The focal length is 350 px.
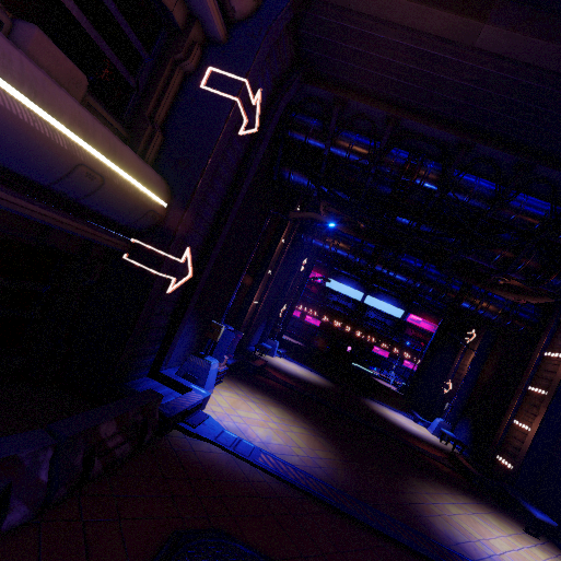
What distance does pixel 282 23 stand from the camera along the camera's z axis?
7668mm

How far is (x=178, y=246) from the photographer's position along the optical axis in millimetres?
7427

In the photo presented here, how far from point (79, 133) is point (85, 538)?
16.2 ft

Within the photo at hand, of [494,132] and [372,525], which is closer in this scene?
[372,525]

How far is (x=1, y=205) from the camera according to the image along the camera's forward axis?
441cm

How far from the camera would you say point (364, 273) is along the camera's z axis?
41.3 metres

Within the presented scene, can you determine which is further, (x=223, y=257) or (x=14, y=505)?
(x=223, y=257)

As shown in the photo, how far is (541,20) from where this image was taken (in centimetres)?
633

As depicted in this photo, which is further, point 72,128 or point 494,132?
point 494,132

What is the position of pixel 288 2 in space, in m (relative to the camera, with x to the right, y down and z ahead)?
(0.15, -5.50, 7.46)

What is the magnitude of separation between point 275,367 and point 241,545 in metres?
14.8

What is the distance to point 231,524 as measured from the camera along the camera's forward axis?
5051 mm

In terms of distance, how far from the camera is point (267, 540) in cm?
503

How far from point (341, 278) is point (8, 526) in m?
39.4

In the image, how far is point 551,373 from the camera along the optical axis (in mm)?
14599

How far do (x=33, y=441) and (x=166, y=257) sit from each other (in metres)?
4.11

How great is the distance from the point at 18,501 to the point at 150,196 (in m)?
4.95

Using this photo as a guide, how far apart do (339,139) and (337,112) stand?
904 mm

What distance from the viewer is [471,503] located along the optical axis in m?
11.0

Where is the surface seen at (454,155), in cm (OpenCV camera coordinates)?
(486, -343, 1013)

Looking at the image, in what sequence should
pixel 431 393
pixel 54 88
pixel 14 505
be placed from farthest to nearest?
pixel 431 393
pixel 54 88
pixel 14 505

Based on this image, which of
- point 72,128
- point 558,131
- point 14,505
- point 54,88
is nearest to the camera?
point 14,505

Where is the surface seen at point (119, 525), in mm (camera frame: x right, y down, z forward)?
(-2023, 3088, 4152)
